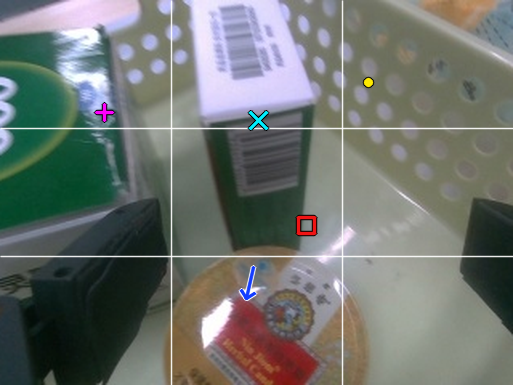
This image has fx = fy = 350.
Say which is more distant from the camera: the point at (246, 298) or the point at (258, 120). the point at (246, 298)
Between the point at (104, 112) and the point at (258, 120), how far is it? around 2.1 in
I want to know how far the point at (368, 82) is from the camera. around 6.4 in
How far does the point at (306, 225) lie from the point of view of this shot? around 6.7 in
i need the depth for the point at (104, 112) around 4.3 in
